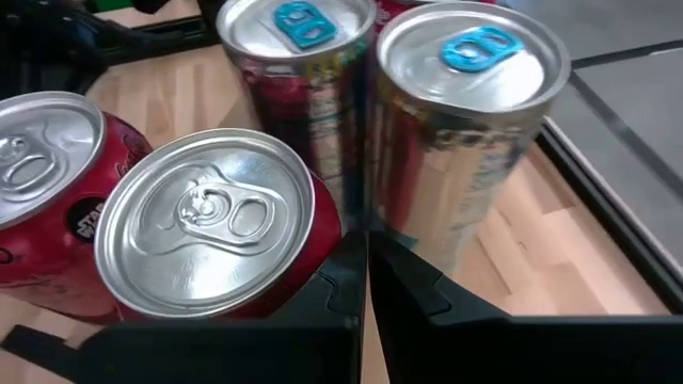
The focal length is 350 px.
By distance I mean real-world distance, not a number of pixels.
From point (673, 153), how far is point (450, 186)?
6.374ft

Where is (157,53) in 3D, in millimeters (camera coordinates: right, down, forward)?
(-306, -227, 580)

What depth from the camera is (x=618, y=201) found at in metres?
0.37

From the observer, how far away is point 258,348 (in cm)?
3.4

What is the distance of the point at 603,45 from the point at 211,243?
7.944 ft

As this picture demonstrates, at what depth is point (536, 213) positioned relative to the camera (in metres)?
0.38

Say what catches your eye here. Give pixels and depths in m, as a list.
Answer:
- red can (206,235): 0.098 m

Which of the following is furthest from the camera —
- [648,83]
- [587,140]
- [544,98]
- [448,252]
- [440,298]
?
[648,83]

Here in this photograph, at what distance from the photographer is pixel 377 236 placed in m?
0.10

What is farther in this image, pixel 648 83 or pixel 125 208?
pixel 648 83

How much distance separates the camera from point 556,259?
351mm

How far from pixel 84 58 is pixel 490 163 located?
0.643 ft

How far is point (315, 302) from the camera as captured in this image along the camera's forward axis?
0.06 m

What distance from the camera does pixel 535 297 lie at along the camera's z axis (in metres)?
0.33

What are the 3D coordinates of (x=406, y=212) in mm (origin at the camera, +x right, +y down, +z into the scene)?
(25, 9, 130)

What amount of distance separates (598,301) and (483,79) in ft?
1.11

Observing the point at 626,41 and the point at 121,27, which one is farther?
the point at 626,41

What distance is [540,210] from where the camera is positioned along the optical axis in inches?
15.12
